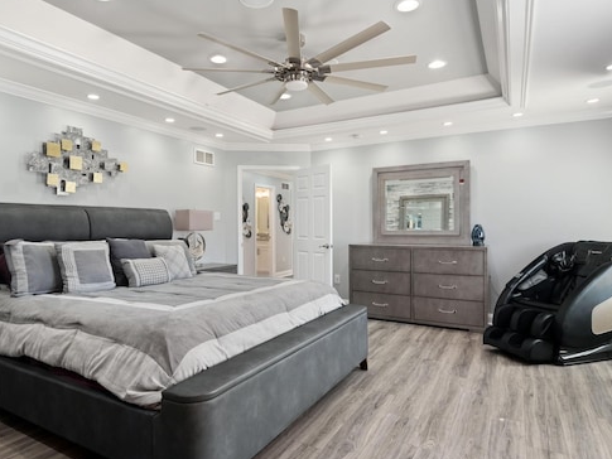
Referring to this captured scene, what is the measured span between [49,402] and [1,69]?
2.63 m

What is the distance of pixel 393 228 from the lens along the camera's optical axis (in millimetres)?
5673

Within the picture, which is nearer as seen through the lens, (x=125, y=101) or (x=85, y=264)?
(x=85, y=264)

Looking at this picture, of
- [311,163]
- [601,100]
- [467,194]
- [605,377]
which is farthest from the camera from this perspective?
[311,163]

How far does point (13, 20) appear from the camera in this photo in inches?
106

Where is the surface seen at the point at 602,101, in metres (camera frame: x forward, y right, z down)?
(4.31, 2.90, -1.25)

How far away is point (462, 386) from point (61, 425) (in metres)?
2.68

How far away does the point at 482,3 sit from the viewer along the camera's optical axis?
2.79 meters

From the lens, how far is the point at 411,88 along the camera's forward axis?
4.72m

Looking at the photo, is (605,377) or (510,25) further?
(605,377)

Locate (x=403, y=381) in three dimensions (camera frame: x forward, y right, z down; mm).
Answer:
(3210, 742, 1175)

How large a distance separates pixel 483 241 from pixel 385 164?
5.32 ft

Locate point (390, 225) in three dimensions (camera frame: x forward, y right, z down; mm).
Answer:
(5691, 1133, -55)

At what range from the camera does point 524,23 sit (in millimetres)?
2652

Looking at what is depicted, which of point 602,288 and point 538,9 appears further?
point 602,288

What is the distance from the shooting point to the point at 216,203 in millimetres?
5764

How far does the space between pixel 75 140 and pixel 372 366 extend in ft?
11.5

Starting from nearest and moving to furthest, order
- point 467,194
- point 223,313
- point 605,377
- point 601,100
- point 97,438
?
point 97,438 < point 223,313 < point 605,377 < point 601,100 < point 467,194

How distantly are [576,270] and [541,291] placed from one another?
359 mm

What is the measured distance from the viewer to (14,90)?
3428mm

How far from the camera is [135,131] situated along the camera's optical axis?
4582mm

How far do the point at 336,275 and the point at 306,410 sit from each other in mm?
3756

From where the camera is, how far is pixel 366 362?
3.44 meters
